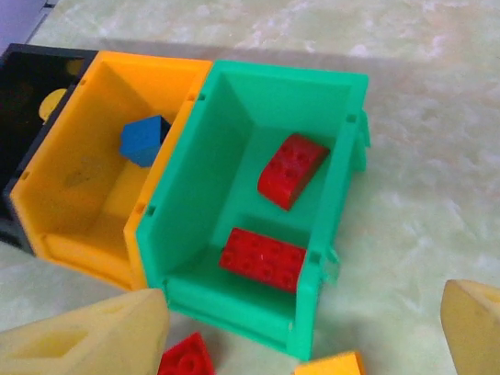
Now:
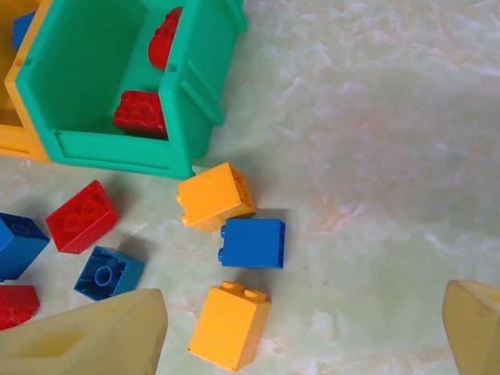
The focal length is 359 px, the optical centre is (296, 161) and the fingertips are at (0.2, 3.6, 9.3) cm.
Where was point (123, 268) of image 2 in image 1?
out of view
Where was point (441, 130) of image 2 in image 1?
out of view
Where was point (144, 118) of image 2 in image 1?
[254, 266]
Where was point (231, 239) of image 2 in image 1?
out of view
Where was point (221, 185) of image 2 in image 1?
out of view
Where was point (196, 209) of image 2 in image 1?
out of view
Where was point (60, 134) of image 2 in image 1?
[168, 283]
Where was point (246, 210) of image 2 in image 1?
out of view
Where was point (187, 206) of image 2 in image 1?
out of view
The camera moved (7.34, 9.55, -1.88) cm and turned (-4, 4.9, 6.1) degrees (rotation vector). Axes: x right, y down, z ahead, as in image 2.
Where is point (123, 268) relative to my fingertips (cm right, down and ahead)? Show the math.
Match in image 1: out of view, so can't triangulate
Estimated depth ≈ 25.2 cm
Right of the camera ≈ -12.3 cm
Down from the camera ≈ 7.6 cm
From the fingertips = (right, down, depth) − fingertips = (-12.3, 7.6, 25.2) − (0.2, 3.6, 9.3) = (-12.5, 4.0, 15.9) cm
If I closed now, would that point be between the fingertips? no
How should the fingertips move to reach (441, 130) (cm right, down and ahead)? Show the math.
Match in image 1: out of view, so can't triangulate
Estimated depth ≈ 25.0 cm
Right of the camera = (x − centre x) × depth ÷ focal length = (441 − 296) × 25.0 ÷ 359 = 10.1 cm
Down from the camera = (y − centre y) × depth ÷ focal length = (130 − 161) × 25.0 ÷ 359 = -2.2 cm
From the fingertips = (right, down, depth) − fingertips = (10.1, -2.2, 25.0) − (0.2, 3.6, 9.3) = (9.9, -5.8, 15.7) cm
If I closed now, would that point be between the fingertips? no
